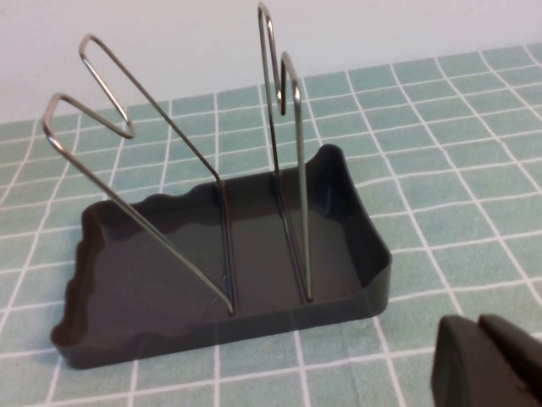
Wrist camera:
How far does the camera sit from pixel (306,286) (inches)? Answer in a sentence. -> From the viewpoint of this photo, pixel (306,286) is 14.1 inches away.
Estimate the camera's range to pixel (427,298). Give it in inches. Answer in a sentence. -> Pixel (427,298) is at a depth of 13.6 inches.
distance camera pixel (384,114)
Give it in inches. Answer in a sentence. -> Pixel (384,114) is at a depth of 20.8 inches.
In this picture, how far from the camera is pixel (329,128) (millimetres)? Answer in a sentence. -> From the lens, pixel (329,128) is about 517 millimetres away.
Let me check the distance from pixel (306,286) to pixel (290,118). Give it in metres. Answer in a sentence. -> Measured point to point, pixel (306,286) and pixel (290,118) are 0.236 metres apart.
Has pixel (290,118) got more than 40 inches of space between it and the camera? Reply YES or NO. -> NO
